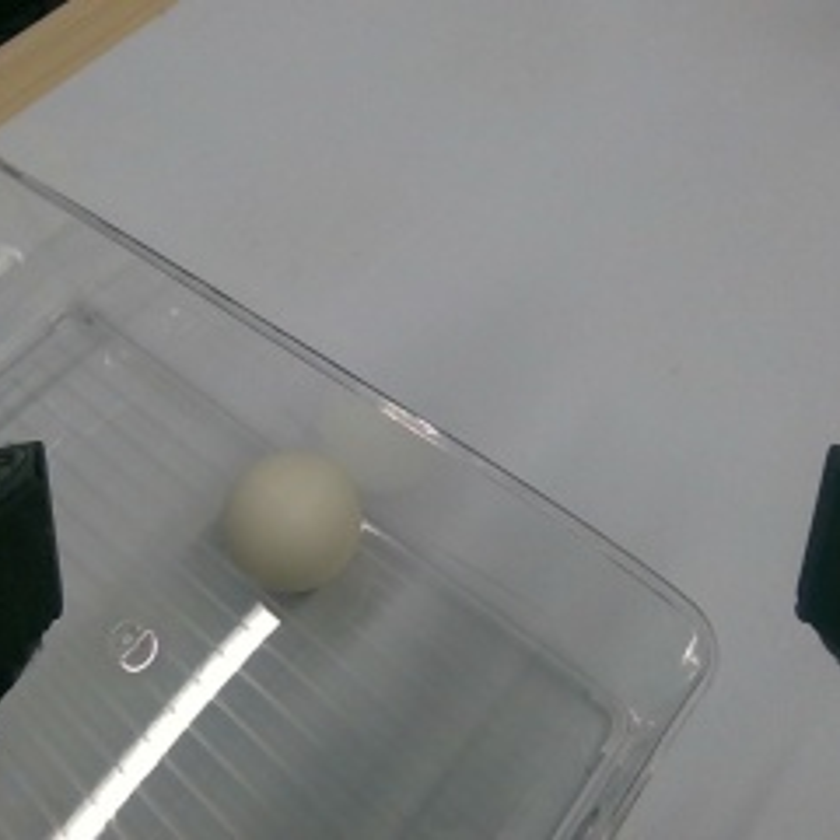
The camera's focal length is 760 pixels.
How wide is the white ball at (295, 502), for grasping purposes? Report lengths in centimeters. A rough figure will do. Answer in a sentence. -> Edge to edge, the white ball at (295, 502) spans 4 centimeters.
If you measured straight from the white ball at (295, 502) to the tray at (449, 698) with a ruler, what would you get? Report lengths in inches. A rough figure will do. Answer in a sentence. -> The actual distance between the white ball at (295, 502) and the tray at (449, 698) is close to 3 inches.
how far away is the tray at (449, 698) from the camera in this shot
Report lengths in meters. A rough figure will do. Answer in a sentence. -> The tray at (449, 698) lies at roughly 0.22 meters from the camera.
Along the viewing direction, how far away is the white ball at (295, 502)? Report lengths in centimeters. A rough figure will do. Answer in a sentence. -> Seen from the camera, the white ball at (295, 502) lies at a depth of 22 centimeters.
